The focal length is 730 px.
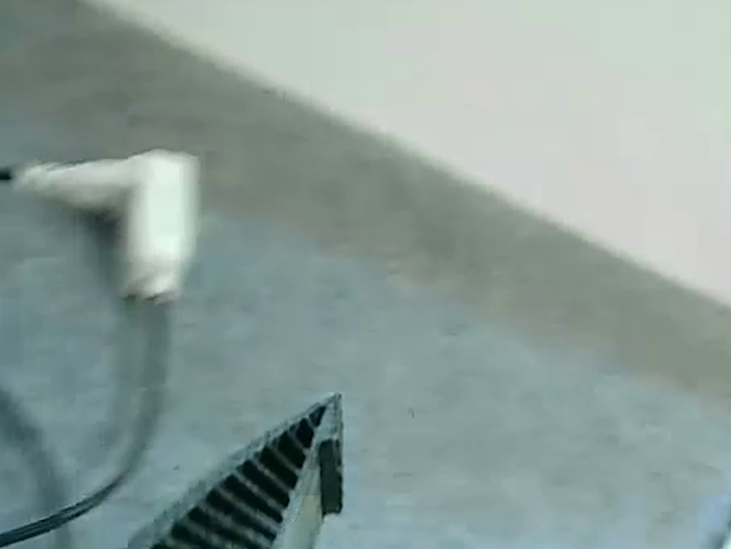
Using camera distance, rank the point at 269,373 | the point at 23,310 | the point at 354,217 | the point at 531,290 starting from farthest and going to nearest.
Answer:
the point at 531,290
the point at 354,217
the point at 269,373
the point at 23,310

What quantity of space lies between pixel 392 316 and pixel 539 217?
0.489 feet

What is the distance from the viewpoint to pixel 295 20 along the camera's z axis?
0.366 metres

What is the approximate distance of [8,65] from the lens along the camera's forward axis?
322 mm

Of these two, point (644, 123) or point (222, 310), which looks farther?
point (644, 123)

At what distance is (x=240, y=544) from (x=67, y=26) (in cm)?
32.6

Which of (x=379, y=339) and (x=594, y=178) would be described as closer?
(x=379, y=339)

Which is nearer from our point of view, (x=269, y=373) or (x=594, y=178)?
(x=269, y=373)

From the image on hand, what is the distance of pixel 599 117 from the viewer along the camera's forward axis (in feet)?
1.275

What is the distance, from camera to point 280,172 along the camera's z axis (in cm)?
37.1

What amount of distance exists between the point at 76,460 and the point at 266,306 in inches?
4.08

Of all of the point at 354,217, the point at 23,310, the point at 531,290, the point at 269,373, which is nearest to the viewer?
the point at 23,310

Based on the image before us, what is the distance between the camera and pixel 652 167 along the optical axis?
0.410m

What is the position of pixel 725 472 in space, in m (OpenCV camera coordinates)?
(0.208, 0.114, 0.413)

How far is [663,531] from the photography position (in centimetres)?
35.5

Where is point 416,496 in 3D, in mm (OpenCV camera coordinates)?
(21, 90, 293)

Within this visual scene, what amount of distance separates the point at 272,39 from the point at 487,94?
113mm

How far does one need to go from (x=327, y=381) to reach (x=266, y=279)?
0.176 feet

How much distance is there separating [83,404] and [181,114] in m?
0.164

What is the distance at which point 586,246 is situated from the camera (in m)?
0.483

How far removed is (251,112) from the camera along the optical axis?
1.270 feet

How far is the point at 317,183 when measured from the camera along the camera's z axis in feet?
1.250

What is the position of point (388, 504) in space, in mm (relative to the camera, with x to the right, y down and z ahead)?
(9, 91, 285)
